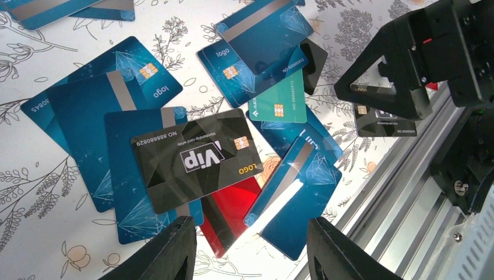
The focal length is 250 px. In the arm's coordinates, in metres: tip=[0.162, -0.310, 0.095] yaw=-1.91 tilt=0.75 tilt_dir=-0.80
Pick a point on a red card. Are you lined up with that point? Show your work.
Red card: at (227, 204)
Spot straight below the gripper: (204, 215)
Offset right in the picture ≈ 0.017 m
Offset up in the picture ≈ 0.007 m
Picture right, in the arm's axes = (cos(yaw), sin(yaw)) = (cos(-1.91), sin(-1.91)) = (-0.333, -0.943)
Picture up, in the arm's axes = (-sin(yaw), cos(yaw)) = (0.943, -0.333)
Move = offset right × picture right + offset up × picture up = 0.017 × (-0.333, -0.943) + 0.007 × (0.943, -0.333) = (0.001, -0.018) m
Target = tip + move = (0.162, -0.310) + (0.001, -0.018) = (0.163, -0.328) m
Length of the move = √(0.001² + (-0.018)²) = 0.018 m
Lined up (within 0.02 m)? 0.018 < 0.02, so yes
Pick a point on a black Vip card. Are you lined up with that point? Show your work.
Black Vip card: at (198, 154)
Spot straight below the gripper: (204, 215)
Offset right in the picture ≈ -0.006 m
Offset up in the picture ≈ 0.042 m
Picture right, in the arm's axes = (cos(yaw), sin(yaw)) = (cos(-1.91), sin(-1.91)) = (-0.333, -0.943)
Picture up, in the arm's axes = (-sin(yaw), cos(yaw)) = (0.943, -0.333)
Move = offset right × picture right + offset up × picture up = -0.006 × (-0.333, -0.943) + 0.042 × (0.943, -0.333) = (0.042, -0.008) m
Target = tip + move = (0.162, -0.310) + (0.042, -0.008) = (0.204, -0.318) m
Length of the move = √(0.042² + (-0.008)²) = 0.043 m
Lined up (within 0.02 m)? 0.043 ≥ 0.02, so no
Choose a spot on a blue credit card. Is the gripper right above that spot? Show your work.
Blue credit card: at (141, 224)
Spot straight below the gripper: (204, 215)
Offset right in the picture ≈ -0.041 m
Offset up in the picture ≈ -0.004 m
Picture right, in the arm's axes = (cos(yaw), sin(yaw)) = (cos(-1.91), sin(-1.91)) = (-0.333, -0.943)
Picture up, in the arm's axes = (-sin(yaw), cos(yaw)) = (0.943, -0.333)
Move = offset right × picture right + offset up × picture up = -0.041 × (-0.333, -0.943) + (-0.004) × (0.943, -0.333) = (0.010, 0.040) m
Target = tip + move = (0.162, -0.310) + (0.010, 0.040) = (0.172, -0.270) m
Length of the move = √(0.010² + 0.040²) = 0.041 m
Lined up (within 0.02 m)? 0.041 ≥ 0.02, so no
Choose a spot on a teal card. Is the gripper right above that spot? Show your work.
Teal card: at (278, 105)
Spot straight below the gripper: (204, 215)
Offset right in the picture ≈ 0.061 m
Offset up in the picture ≈ 0.088 m
Picture right, in the arm's axes = (cos(yaw), sin(yaw)) = (cos(-1.91), sin(-1.91)) = (-0.333, -0.943)
Picture up, in the arm's axes = (-sin(yaw), cos(yaw)) = (0.943, -0.333)
Move = offset right × picture right + offset up × picture up = 0.061 × (-0.333, -0.943) + 0.088 × (0.943, -0.333) = (0.063, -0.087) m
Target = tip + move = (0.162, -0.310) + (0.063, -0.087) = (0.225, -0.397) m
Length of the move = √(0.063² + (-0.087)²) = 0.107 m
Lined up (within 0.02 m)? 0.107 ≥ 0.02, so no
